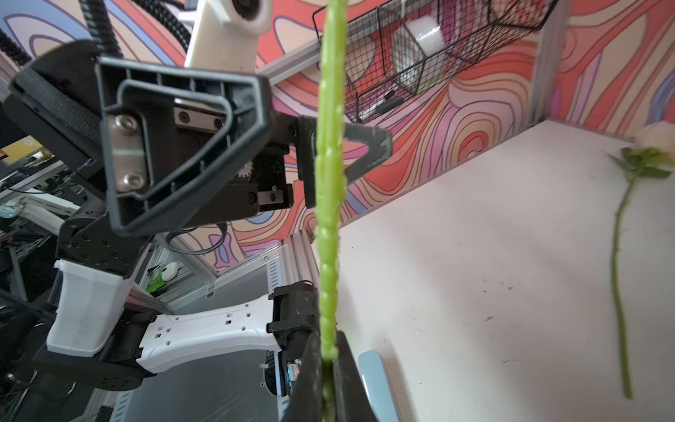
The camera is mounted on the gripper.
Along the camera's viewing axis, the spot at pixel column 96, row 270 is 227 millimetres out.
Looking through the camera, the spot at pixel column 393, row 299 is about 445 millimetres away.
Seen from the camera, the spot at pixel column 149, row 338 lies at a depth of 325 millimetres.
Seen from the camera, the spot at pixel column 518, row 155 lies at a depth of 577 millimetres.
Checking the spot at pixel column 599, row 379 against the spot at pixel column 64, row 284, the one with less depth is the spot at pixel column 64, row 284.
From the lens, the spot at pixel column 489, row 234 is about 463 millimetres away.
